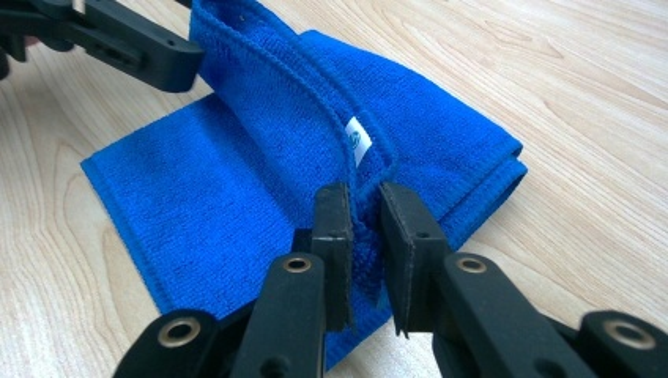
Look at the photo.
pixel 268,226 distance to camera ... 6 inches
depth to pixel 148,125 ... 7 inches
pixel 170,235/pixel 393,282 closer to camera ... pixel 393,282
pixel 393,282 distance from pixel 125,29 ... 5 inches
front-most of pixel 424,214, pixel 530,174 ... pixel 424,214
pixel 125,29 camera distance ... 5 inches
